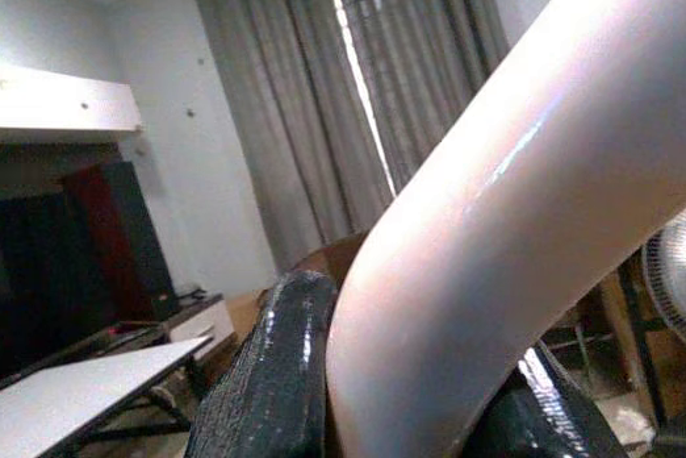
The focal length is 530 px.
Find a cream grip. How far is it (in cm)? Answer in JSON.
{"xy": [446, 312], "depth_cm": 5.9}
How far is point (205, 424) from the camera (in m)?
0.058
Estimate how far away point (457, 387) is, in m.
0.061
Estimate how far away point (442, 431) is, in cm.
6.2
